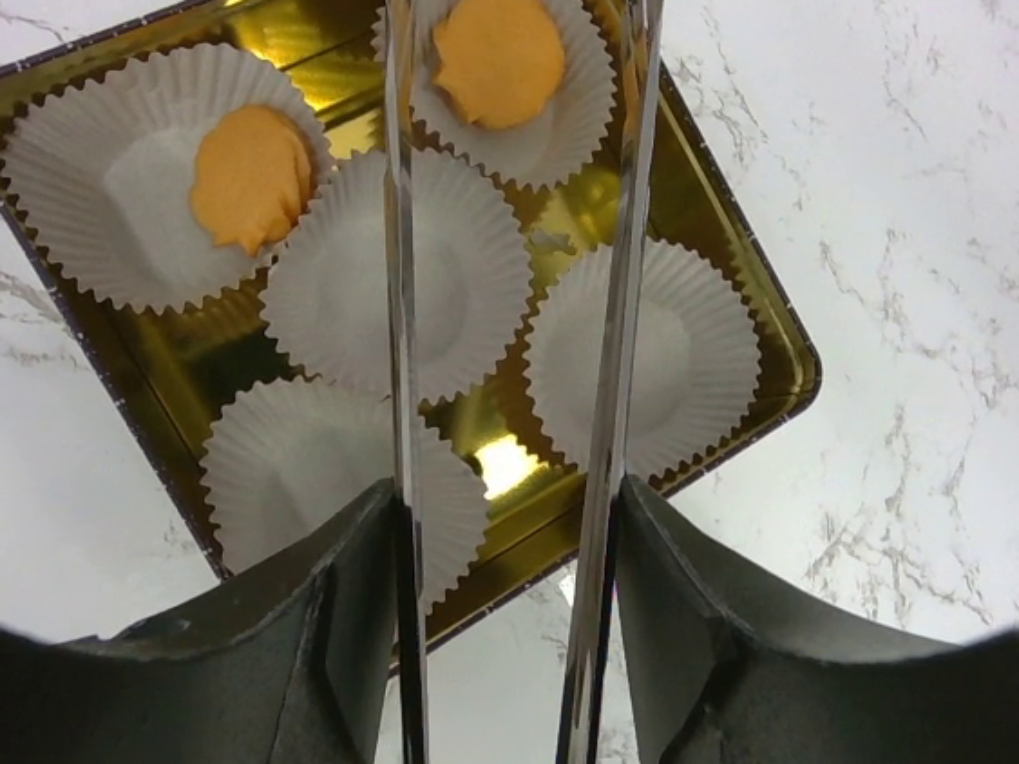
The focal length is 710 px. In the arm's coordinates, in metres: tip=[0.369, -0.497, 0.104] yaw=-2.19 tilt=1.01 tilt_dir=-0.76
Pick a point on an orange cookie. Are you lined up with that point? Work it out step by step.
Orange cookie: pixel (496, 42)
Spot straight below the gripper: (466, 493)
Error right in the picture: about 0.007 m
Error up in the picture: about 0.133 m
Picture right, in the arm's axes = (cos(yaw), sin(yaw)) = (cos(-2.19), sin(-2.19)) = (-0.580, -0.814)
Picture up, in the arm's axes = (-sin(yaw), cos(yaw)) = (0.814, -0.580)
Move = error right * picture right + error up * picture up = 0.007 * (-0.580, -0.814) + 0.133 * (0.814, -0.580) = (0.104, -0.083) m
Goal = tip + move = (0.369, -0.497) + (0.104, -0.083) = (0.473, -0.580) m
Length of the move = sqrt(0.104^2 + (-0.083)^2) = 0.133 m
Lined up (within 0.02 m)? 0.133 >= 0.02, so no
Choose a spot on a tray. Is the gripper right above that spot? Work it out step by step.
Tray: pixel (171, 368)
Spot straight below the gripper: (466, 493)
Error right in the picture: about -0.080 m
Error up in the picture: about 0.034 m
Picture right, in the arm's axes = (cos(yaw), sin(yaw)) = (cos(-2.19), sin(-2.19)) = (-0.580, -0.814)
Picture up, in the arm's axes = (-sin(yaw), cos(yaw)) = (0.814, -0.580)
Move = error right * picture right + error up * picture up = -0.080 * (-0.580, -0.814) + 0.034 * (0.814, -0.580) = (0.074, 0.045) m
Goal = tip + move = (0.369, -0.497) + (0.074, 0.045) = (0.443, -0.452) m
Length of the move = sqrt(0.074^2 + 0.045^2) = 0.087 m
Lined up (within 0.02 m)? 0.087 >= 0.02, so no
